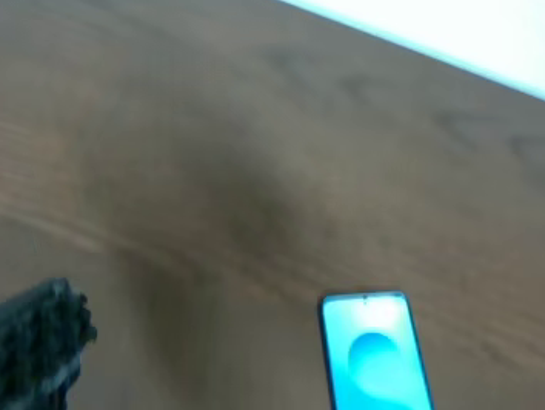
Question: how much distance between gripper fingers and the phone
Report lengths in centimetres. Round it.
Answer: Around 30 centimeters, I'd say.

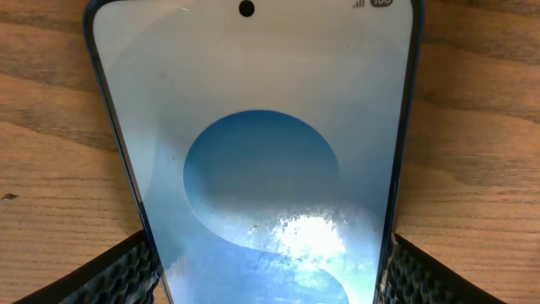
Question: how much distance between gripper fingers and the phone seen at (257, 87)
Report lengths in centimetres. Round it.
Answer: Around 6 centimeters, I'd say.

